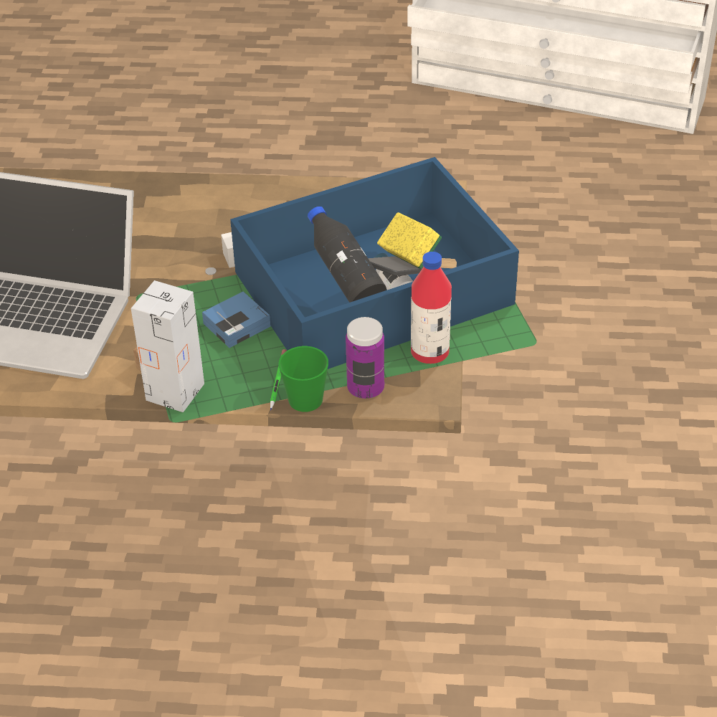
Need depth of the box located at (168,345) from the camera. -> ~227 cm
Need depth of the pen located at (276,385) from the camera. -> ~240 cm
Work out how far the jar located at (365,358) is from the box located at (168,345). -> ~31 cm
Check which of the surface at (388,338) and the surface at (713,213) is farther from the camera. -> The surface at (713,213)
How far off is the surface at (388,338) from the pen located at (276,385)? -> ~21 cm
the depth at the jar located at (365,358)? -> ~232 cm
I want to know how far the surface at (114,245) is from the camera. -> ~254 cm
